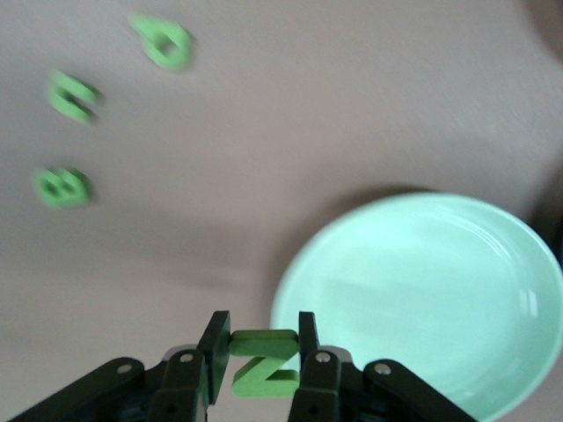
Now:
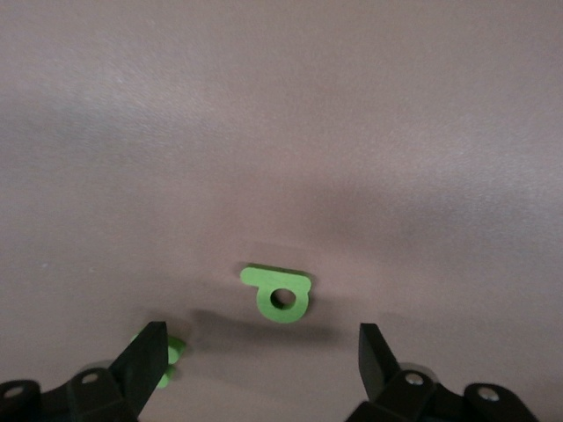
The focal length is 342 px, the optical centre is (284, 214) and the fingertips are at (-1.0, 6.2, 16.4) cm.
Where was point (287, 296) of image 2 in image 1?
[166, 40]
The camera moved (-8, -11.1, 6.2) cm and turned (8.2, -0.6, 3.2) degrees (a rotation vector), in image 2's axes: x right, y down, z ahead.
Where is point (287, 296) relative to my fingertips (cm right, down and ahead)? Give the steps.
In image 1: (166, 40)
Lens distortion: small
With the camera's turn undone = (166, 40) rotated by (-8.2, 0.6, -3.2) degrees = (169, 104)
Parallax in y = 104 - 296 = -192 px
Pixels from centre = 104 - 214 = -110 px
Depth = (focal length * move down - pixels from centre * move ahead) / parallax = (342 * (-11.1) - (-110) * 6.2) / (-192) = (-3796.2 - (-682)) / (-192) = -3114.2 / (-192) = 16.2 cm
Right of the camera = (x - centre x) * depth / focal length = (287 - 284) * 16.2 / 342 = 0.1 cm
Down from the camera = (y - centre y) * depth / focal length = (296 - 214) * 16.2 / 342 = 3.9 cm
From the fingertips = (right, down, depth) - fingertips = (0.1, 3.9, 16.2) - (-1.0, 6.2, 16.4) = (1.1, -2.3, -0.2) cm
Between the fingers? no
